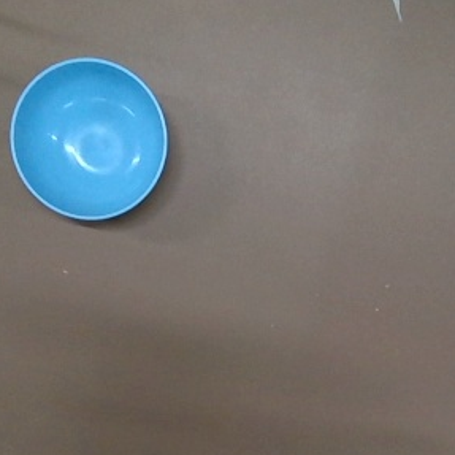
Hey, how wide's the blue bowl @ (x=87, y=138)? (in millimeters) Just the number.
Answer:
134
